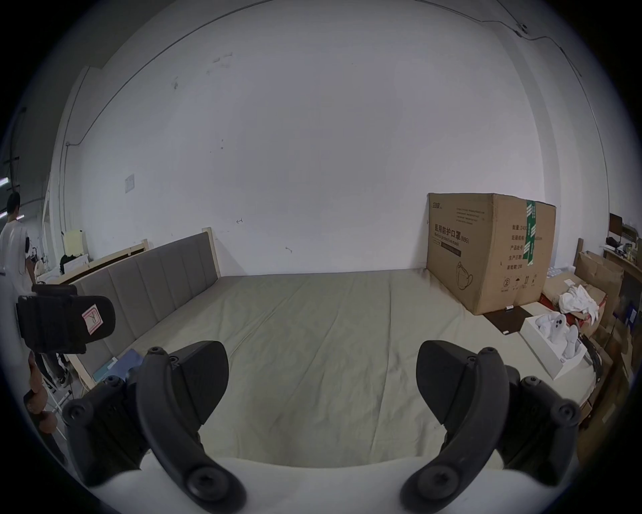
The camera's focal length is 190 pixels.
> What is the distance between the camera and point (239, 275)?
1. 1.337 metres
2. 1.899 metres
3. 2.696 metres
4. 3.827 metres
1.
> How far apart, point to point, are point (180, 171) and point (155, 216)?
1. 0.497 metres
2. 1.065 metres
1.
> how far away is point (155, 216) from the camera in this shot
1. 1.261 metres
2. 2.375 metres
1.
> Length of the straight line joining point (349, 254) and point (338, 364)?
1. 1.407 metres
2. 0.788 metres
2.
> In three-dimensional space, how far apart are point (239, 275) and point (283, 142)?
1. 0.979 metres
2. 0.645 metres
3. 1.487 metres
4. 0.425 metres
1.
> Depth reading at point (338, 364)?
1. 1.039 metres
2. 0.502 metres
2.
